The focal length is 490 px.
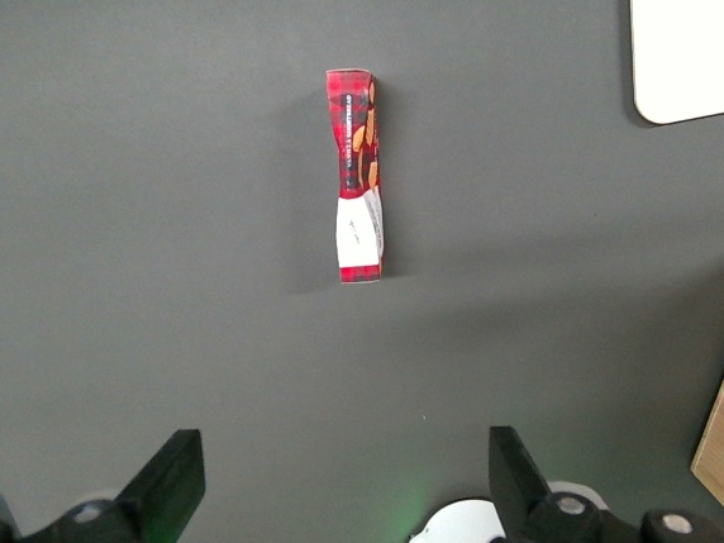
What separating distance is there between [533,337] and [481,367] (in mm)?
77

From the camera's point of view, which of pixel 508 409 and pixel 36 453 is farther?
pixel 36 453

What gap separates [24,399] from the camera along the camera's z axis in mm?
679

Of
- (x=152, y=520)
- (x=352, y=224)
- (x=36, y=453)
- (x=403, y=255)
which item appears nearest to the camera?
(x=152, y=520)

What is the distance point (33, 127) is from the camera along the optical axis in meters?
0.573

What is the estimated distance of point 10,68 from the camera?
556 millimetres

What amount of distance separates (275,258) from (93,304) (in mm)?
245

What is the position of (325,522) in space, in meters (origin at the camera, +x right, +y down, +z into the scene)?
(-0.053, 0.368, 0.718)

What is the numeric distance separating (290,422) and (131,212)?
33.9cm

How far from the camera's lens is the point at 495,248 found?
590 mm

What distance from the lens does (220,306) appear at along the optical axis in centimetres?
62.7

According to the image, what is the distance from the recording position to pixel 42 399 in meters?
0.677

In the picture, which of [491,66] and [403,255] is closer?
[491,66]

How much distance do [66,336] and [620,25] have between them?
0.759 meters

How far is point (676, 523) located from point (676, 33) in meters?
0.587

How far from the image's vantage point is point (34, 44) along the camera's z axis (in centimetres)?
54.8

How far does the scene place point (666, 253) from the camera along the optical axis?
0.583 metres

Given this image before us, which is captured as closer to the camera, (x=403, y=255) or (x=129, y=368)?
(x=403, y=255)

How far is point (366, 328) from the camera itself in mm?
627

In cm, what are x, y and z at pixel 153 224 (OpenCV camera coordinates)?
(-25.1, -5.6, 60.0)

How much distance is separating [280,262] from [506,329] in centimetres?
29.8

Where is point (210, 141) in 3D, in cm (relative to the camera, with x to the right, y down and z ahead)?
(-17.3, -15.0, 56.9)

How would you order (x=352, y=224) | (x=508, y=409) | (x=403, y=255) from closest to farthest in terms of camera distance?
(x=352, y=224) < (x=403, y=255) < (x=508, y=409)
